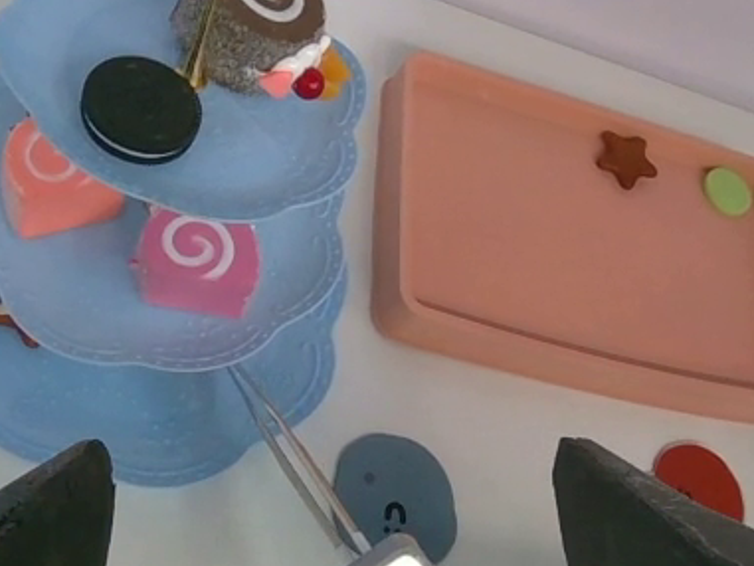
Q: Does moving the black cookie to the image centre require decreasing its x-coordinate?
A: no
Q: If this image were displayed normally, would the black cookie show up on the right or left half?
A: left
